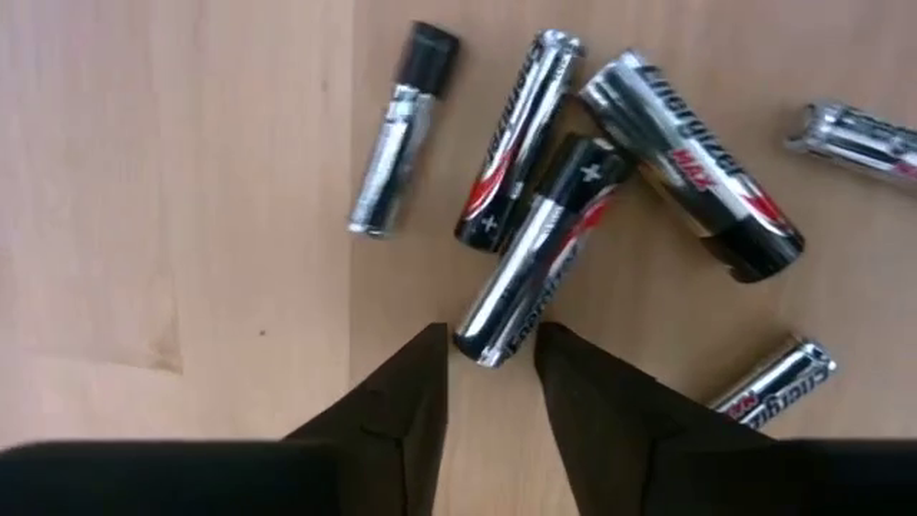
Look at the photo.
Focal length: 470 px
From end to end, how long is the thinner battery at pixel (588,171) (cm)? roughly 4.7 centimetres
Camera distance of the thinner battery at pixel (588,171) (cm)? roughly 8.0 centimetres
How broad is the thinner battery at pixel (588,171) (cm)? roughly 1.1 centimetres
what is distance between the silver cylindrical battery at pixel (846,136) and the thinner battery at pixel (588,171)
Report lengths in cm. roughly 4.1 centimetres
